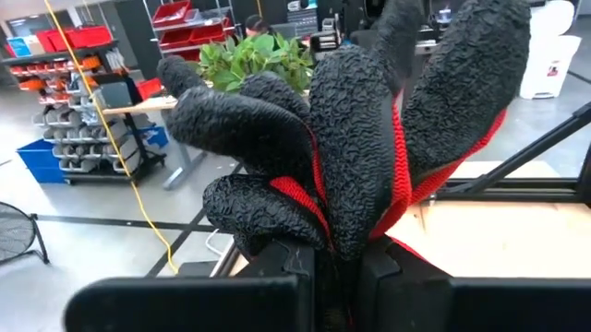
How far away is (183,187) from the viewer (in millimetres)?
2702

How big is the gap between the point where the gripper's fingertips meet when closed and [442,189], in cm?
69.5

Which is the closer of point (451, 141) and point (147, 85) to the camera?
point (451, 141)

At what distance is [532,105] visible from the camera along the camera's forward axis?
3182 millimetres

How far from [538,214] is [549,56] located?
11.423 ft

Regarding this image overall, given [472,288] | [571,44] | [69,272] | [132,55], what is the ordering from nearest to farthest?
[472,288] → [69,272] → [571,44] → [132,55]

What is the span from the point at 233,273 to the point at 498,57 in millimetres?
610

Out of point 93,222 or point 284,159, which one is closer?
point 284,159

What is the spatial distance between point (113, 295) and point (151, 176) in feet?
10.685

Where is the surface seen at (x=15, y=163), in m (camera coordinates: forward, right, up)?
(3.774, -3.606, 0.064)

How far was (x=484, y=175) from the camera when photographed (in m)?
0.676

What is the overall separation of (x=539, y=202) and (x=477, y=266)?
26.5 cm

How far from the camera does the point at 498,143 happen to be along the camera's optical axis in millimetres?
2592

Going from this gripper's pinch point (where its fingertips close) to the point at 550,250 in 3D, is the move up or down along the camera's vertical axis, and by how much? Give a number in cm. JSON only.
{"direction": "down", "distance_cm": 13.2}

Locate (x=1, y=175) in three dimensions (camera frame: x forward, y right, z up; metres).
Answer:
(3.520, -3.524, -0.083)

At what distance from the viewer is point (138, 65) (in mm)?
5180

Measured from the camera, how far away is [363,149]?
0.076 m

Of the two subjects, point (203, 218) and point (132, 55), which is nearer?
point (203, 218)

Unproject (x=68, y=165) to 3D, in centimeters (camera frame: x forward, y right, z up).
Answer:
(292.7, -226.7, 3.1)

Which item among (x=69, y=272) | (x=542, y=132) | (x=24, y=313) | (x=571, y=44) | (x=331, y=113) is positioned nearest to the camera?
(x=331, y=113)

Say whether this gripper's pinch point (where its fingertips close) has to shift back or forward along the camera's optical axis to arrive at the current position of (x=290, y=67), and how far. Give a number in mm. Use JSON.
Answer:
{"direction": "forward", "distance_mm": 469}

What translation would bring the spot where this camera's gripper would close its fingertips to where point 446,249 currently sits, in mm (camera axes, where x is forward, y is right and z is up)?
(476, 283, -140)

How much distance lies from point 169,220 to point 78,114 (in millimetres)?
1331

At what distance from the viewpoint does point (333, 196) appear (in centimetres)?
8.2

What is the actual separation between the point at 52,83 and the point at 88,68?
0.433 m

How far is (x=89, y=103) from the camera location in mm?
2428

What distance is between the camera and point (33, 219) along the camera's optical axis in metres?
2.065
